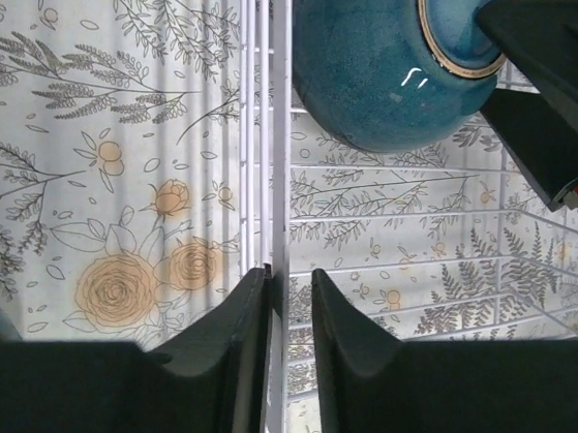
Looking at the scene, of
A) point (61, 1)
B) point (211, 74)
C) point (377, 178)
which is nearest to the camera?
point (61, 1)

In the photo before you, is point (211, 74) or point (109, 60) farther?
point (211, 74)

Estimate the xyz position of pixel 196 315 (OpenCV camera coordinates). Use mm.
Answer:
(-51, 56, 250)

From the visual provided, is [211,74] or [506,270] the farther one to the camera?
[506,270]

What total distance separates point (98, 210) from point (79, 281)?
37 mm

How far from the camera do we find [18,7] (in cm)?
20.3

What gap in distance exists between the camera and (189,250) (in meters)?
0.245

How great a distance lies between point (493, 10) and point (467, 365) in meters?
0.198

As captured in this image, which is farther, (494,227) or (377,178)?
(494,227)

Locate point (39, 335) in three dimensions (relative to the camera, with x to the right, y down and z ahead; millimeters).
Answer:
(-122, 58, 218)

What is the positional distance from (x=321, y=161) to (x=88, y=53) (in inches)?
5.46

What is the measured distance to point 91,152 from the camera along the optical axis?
0.221m

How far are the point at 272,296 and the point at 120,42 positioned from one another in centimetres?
16.3

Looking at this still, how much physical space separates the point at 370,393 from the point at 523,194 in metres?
0.360

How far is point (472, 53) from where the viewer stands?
0.195m

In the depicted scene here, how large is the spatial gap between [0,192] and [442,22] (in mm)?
213

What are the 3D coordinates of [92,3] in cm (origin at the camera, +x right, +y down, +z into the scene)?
(-9.5, -10.3, 21.5)

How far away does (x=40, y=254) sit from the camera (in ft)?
0.707

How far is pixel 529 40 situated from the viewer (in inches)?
7.02

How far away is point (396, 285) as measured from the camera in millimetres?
307

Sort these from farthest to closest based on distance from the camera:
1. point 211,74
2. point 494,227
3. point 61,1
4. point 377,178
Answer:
1. point 494,227
2. point 377,178
3. point 211,74
4. point 61,1

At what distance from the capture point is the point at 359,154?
28.6 cm

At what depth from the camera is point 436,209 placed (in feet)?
1.039
